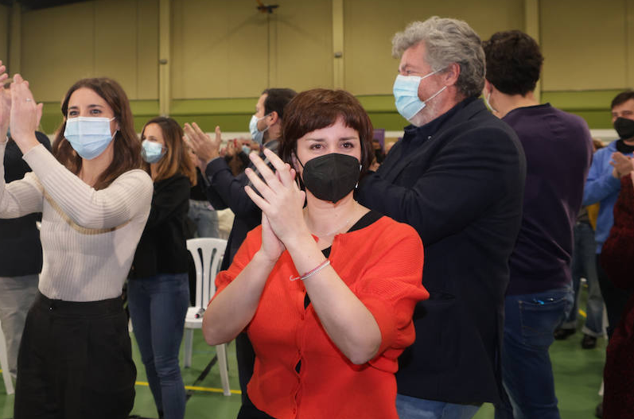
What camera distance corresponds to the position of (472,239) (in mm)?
1501

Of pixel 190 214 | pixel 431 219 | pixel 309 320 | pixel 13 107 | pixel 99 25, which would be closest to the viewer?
pixel 309 320

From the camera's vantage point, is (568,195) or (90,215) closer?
(90,215)

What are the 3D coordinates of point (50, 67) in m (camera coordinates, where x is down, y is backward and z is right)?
(-3.68, -15.68, -6.96)

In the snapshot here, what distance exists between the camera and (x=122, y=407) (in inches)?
71.5

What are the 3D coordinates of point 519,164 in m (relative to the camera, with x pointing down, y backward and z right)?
(-0.11, -1.52, 0.53)

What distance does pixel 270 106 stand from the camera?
93.1 inches

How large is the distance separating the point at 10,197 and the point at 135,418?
6.82ft

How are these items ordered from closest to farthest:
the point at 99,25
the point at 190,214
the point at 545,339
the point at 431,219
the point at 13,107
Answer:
the point at 431,219, the point at 13,107, the point at 545,339, the point at 190,214, the point at 99,25

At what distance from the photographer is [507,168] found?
1479 mm

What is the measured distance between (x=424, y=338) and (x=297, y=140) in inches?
22.6

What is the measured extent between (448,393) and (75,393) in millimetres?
1119

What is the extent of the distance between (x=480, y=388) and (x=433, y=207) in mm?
472

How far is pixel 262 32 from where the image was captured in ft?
46.4

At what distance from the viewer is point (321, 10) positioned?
1374 centimetres

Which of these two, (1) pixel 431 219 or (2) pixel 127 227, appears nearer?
(1) pixel 431 219

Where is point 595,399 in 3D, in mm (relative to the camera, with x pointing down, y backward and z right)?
(1297, -3839, 1898)

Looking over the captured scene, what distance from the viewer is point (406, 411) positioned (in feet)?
4.68

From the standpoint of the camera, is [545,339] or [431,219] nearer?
[431,219]

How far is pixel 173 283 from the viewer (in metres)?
2.80

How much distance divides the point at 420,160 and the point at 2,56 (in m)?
16.9

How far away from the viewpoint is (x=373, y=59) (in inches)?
532

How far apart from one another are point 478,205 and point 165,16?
572 inches
